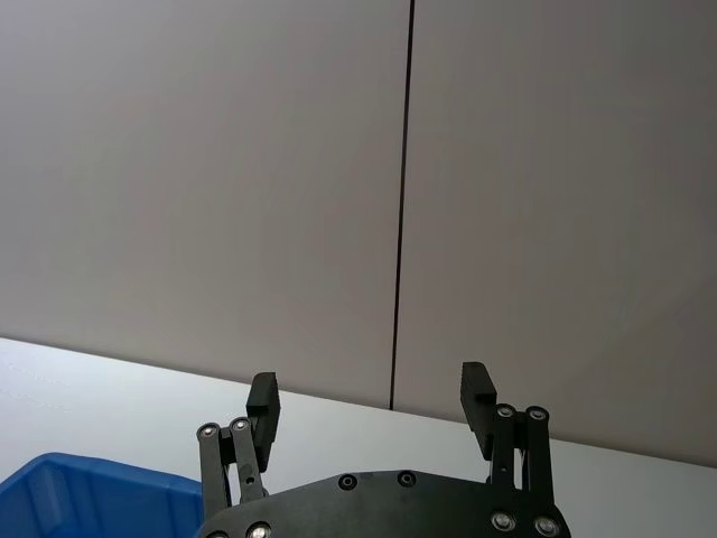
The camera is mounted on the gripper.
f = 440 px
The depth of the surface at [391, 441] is 489 mm.
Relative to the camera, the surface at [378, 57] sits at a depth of 437 mm.
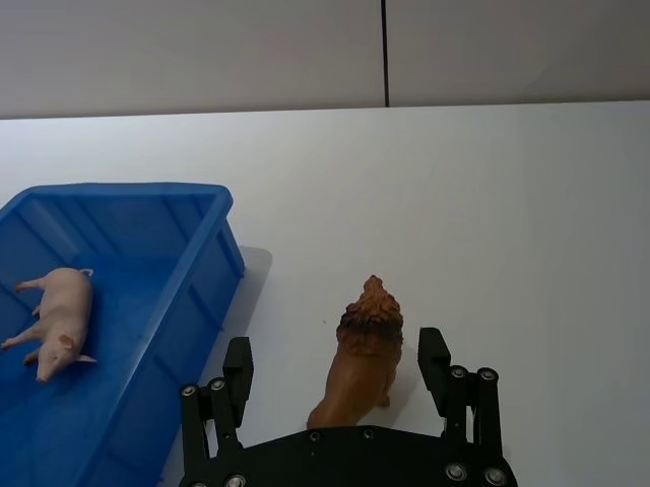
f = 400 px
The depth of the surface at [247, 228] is 347 mm.
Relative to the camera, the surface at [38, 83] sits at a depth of 542 mm.
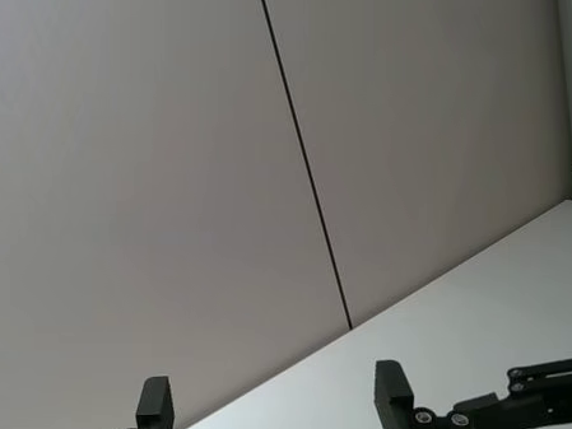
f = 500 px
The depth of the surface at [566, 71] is 706 mm.
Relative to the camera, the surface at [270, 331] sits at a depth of 557 mm.
